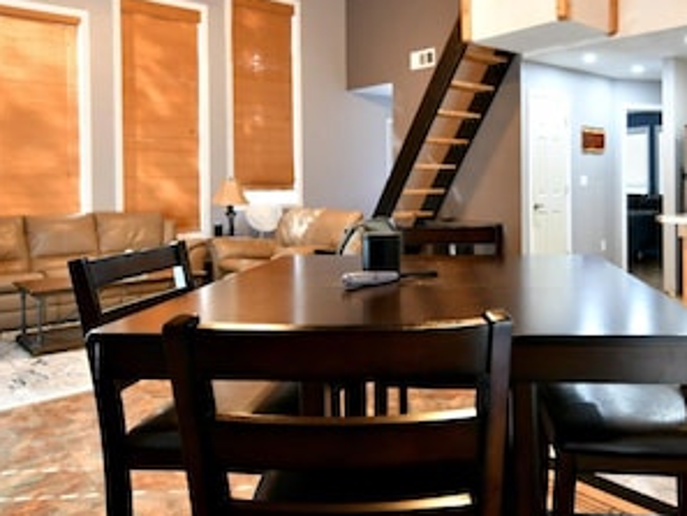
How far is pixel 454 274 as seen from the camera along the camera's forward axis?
1826 millimetres

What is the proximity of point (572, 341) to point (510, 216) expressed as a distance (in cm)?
534

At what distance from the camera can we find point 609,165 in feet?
22.7

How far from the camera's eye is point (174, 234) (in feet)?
22.0

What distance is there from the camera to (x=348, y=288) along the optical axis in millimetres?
1619

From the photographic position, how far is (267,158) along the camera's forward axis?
7563 mm

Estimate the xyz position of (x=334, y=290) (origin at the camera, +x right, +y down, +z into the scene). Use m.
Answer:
(-0.01, 0.07, 1.63)

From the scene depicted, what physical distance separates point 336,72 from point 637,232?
4.40 meters

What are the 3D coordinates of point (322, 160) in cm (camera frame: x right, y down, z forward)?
(-21, -121, 793)

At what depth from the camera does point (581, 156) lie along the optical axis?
259 inches

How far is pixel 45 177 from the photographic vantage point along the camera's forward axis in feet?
20.9

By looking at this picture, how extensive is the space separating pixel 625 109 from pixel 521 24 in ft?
10.2

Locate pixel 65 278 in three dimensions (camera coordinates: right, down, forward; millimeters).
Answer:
(-1963, 117, 5088)

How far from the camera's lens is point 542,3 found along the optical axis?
4.40 metres

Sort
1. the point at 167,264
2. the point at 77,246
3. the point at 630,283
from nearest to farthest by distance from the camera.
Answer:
the point at 630,283, the point at 167,264, the point at 77,246

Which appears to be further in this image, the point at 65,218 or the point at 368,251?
the point at 65,218

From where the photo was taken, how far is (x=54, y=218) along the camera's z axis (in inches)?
242

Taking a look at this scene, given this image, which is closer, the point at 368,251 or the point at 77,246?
the point at 368,251

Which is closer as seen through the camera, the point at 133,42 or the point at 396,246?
the point at 396,246

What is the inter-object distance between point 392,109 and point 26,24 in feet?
12.2

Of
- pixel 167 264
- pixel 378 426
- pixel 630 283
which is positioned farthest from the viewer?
pixel 167 264

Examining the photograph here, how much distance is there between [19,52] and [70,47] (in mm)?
422

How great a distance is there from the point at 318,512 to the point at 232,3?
7.07 metres
